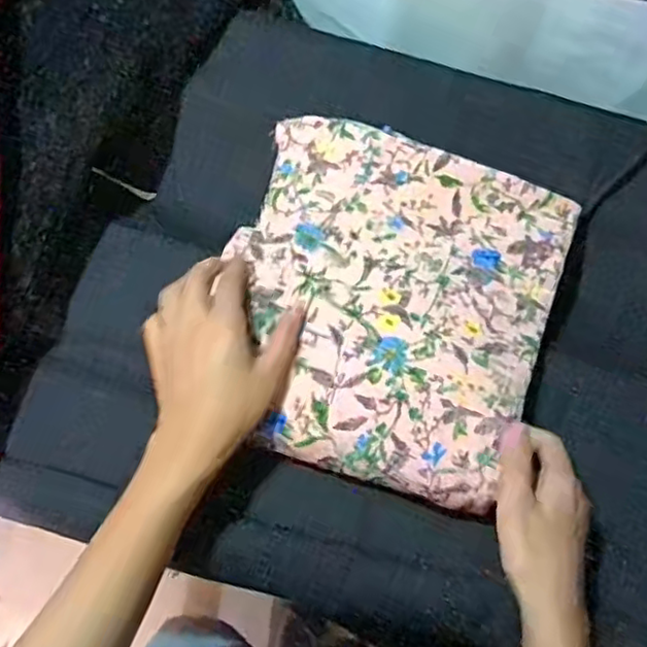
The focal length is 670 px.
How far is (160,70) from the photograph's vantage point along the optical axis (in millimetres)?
567

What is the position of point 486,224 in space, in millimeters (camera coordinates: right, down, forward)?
(129, -79, 527)

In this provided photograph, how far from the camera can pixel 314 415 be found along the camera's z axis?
1.491 feet

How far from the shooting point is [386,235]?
51.8 cm

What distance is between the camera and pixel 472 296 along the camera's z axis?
499 millimetres

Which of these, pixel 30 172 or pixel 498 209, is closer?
pixel 30 172

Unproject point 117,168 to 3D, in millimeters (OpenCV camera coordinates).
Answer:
(-165, -125, 536)

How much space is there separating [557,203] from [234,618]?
0.974 m

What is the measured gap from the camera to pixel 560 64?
75.6 cm

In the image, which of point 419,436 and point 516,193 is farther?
point 516,193

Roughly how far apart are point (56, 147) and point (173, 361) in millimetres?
190

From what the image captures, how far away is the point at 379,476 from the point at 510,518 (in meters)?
0.091

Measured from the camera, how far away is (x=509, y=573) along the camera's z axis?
399 mm

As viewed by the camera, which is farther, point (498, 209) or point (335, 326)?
point (498, 209)

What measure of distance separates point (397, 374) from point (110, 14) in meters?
0.394

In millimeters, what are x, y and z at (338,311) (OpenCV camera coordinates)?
(11, -9, 482)

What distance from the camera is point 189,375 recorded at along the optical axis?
44.0cm

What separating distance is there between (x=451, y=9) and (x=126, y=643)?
0.723 metres

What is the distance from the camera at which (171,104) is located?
0.581 metres

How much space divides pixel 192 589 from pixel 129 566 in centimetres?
86.6

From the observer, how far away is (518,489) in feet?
1.346
